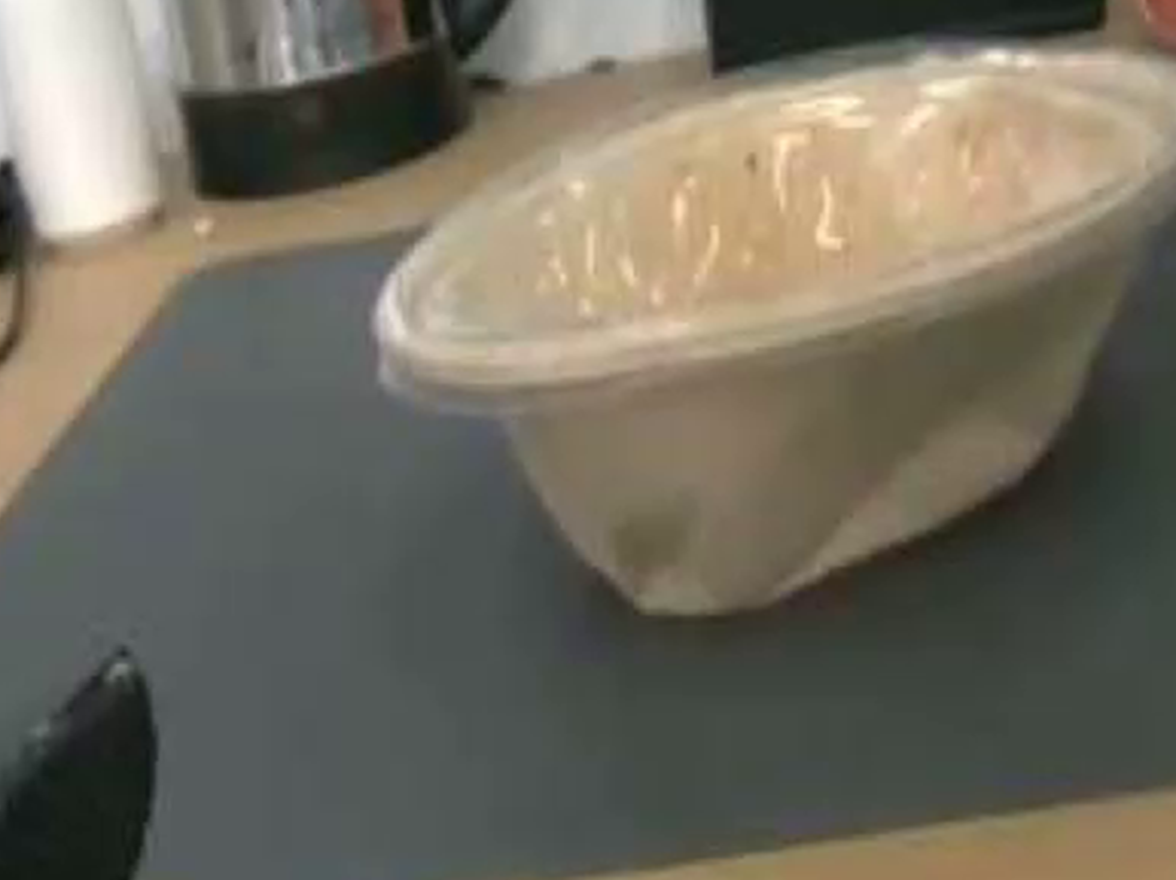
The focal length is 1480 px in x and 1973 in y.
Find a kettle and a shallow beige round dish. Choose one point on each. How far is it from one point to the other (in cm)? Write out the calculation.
Kettle: pixel (324, 1), depth ≈ 71.0 cm
Shallow beige round dish: pixel (772, 321), depth ≈ 27.9 cm
Gap across the image ≈ 23.5 cm
Depth gap = 71.0 - 27.9 = 43.1 cm
Distance = √(gap across the image² + depth gap²) = √(23.5² + 43.1²) = 49.1 cm
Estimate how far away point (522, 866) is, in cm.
28.2
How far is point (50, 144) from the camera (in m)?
0.70
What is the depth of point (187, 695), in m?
0.36
